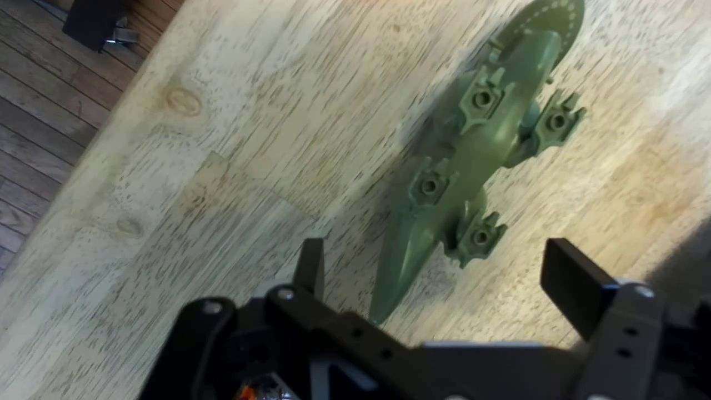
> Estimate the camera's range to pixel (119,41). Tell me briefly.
Maybe 36.1 inches.
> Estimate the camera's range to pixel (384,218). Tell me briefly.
Maybe 8.9 inches.
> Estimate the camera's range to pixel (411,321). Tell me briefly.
Maybe 10.1 inches.
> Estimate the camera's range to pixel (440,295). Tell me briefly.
Maybe 10.0 inches.
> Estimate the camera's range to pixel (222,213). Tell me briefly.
Maybe 8.3 inches.
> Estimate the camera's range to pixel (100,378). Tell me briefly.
Maybe 9.0 inches.
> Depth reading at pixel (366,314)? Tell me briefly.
Close to 9.8 inches.
